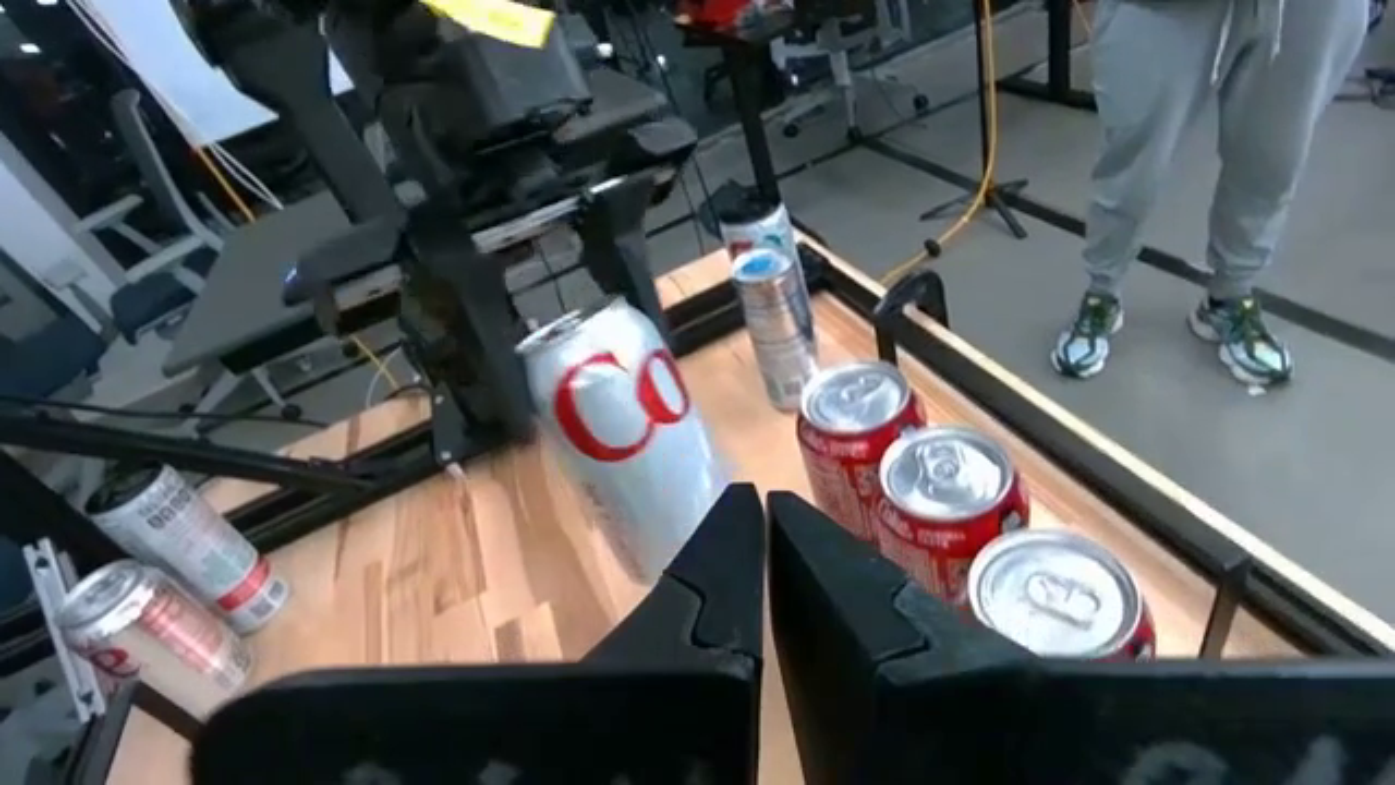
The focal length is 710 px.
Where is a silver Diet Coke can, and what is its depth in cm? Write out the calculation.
Position in the image: (622, 421)
Endpoints: (571, 469), (689, 399)
Size in the image = sqrt((689 - 571)**2 + (469 - 399)**2) = 137 px
Real size ~ 5.7 cm
Distance = focal length * real size / size in the image = 710 * 5.7 / 137 = 29.5 cm
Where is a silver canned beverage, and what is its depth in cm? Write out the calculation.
Position in the image: (147, 509)
Endpoints: (112, 477), (269, 618)
Size in the image = sqrt((269 - 112)**2 + (618 - 477)**2) = 211 px
Real size ~ 16.0 cm
Distance = focal length * real size / size in the image = 710 * 16.0 / 211 = 53.8 cm
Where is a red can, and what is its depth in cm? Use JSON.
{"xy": [951, 504], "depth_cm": 28.5}
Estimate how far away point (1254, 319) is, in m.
1.60
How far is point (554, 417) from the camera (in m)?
0.29
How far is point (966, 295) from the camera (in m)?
2.17
